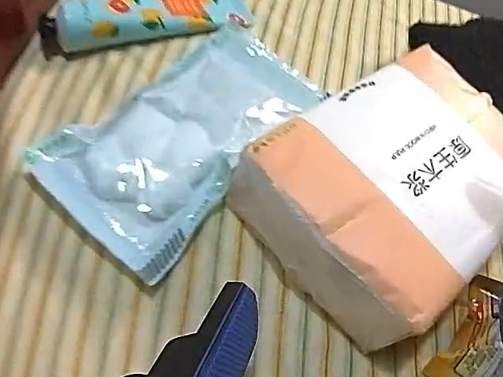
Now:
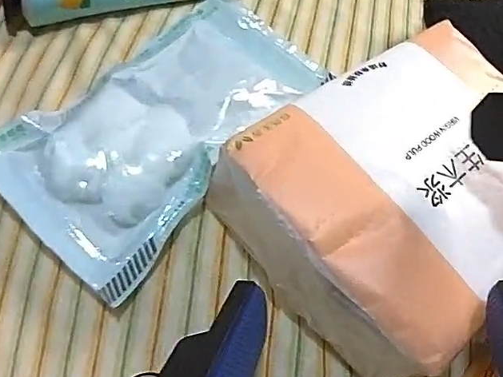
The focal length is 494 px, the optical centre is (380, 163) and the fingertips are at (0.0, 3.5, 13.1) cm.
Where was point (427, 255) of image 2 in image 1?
[412, 236]
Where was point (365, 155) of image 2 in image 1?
[359, 156]
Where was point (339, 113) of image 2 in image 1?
[336, 123]
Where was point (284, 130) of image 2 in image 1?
[291, 137]
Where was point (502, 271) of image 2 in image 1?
[476, 249]
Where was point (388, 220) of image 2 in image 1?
[378, 207]
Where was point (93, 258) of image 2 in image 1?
[131, 246]
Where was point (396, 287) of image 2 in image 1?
[386, 260]
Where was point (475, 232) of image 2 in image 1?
[452, 217]
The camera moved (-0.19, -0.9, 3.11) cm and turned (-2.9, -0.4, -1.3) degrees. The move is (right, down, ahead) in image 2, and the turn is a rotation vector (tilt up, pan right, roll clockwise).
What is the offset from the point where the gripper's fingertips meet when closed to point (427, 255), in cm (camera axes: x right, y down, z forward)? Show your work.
Match in image 1: (412, 236)
Lens distortion: small
Corrected for the turn = (412, 236) rotated by (2.9, 0.4, 1.3) degrees = (414, 211)
Parallax in y = 211 - 255 = -44 px
Pixels from centre = 211 - 163 = 48 px
Depth = (focal length * move down - pixels from centre * move ahead) / parallax = (494 * (-0.9) - 48 * 3.11) / (-44) = (-444.6 - 149.28) / (-44) = -593.88 / (-44) = 13.5 cm
Right of the camera = (x - centre x) * depth / focal length = (427 - 380) * 13.5 / 494 = 1.3 cm
Down from the camera = (y - centre y) * depth / focal length = (255 - 163) * 13.5 / 494 = 2.5 cm
From the fingertips = (right, down, depth) - fingertips = (1.3, 2.5, 13.5) - (0.0, 3.5, 13.1) = (1.3, -1.0, 0.4) cm
Between the fingers? maybe
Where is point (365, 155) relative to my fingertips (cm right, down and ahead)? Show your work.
Match in image 1: (359, 156)
Lens distortion: small
Corrected for the turn = (359, 156) rotated by (2.9, 0.4, 1.3) degrees = (363, 131)
Parallax in y = 131 - 155 = -24 px
Pixels from centre = 131 - 163 = -32 px
Depth = (focal length * move down - pixels from centre * move ahead) / parallax = (494 * (-0.9) - (-32) * 3.11) / (-24) = (-444.6 - (-99.52)) / (-24) = -345.08 / (-24) = 14.4 cm
Right of the camera = (x - centre x) * depth / focal length = (365 - 380) * 14.4 / 494 = -0.4 cm
Down from the camera = (y - centre y) * depth / focal length = (155 - 163) * 14.4 / 494 = -0.2 cm
From the fingertips = (right, down, depth) - fingertips = (-0.4, -0.2, 14.4) - (0.0, 3.5, 13.1) = (-0.4, -3.7, 1.3) cm
Between the fingers? no
